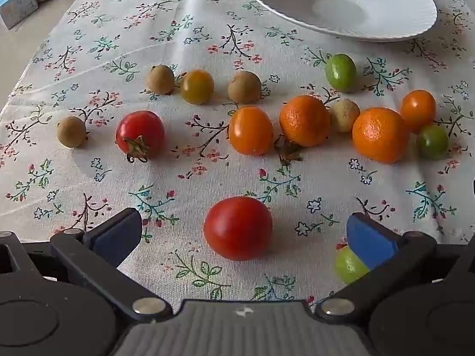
Compared with the red tomato at <238, 227>, is the small green fruit at <348, 265> further right or left in the photo?
(1) right (2) left
-> 1
Does the red tomato at <238, 227> measure more than 60 mm in width?
(1) No (2) Yes
-> 1
